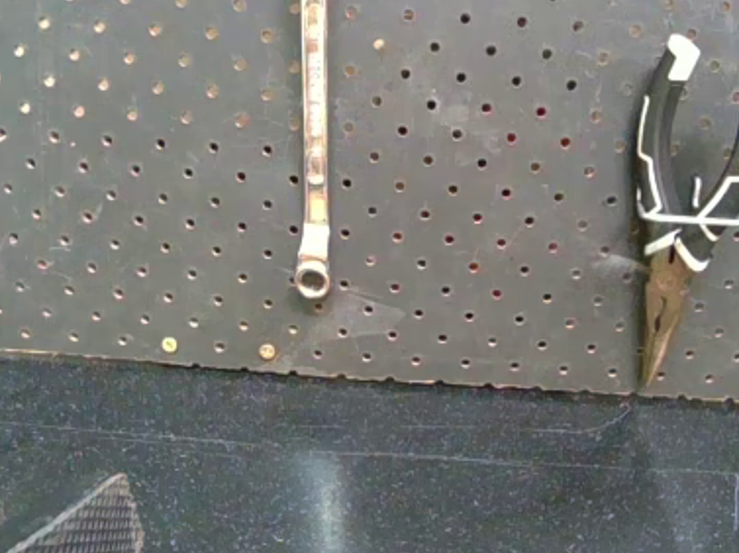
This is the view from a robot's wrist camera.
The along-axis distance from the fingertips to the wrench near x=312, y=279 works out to 8 in.
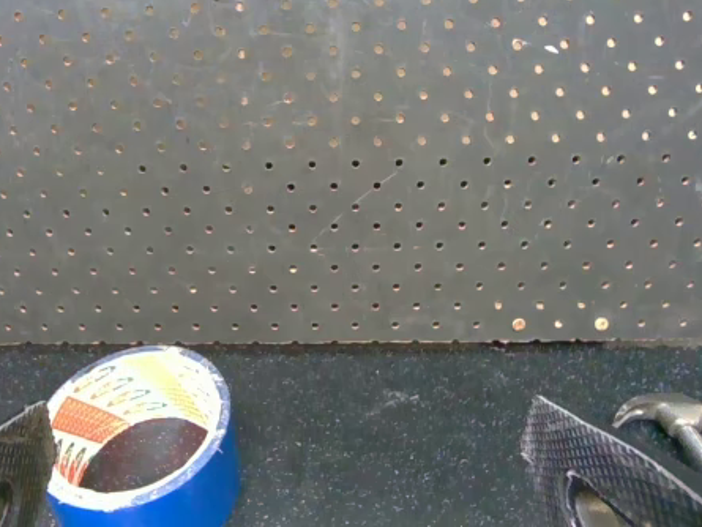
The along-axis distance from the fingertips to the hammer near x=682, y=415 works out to 5 in.
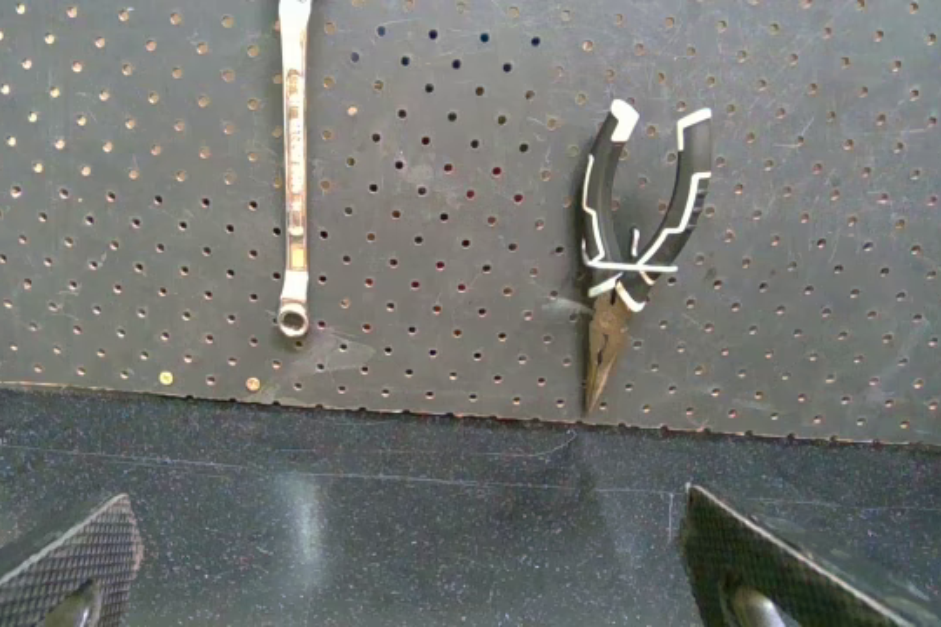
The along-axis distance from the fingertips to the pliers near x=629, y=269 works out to 8 in.
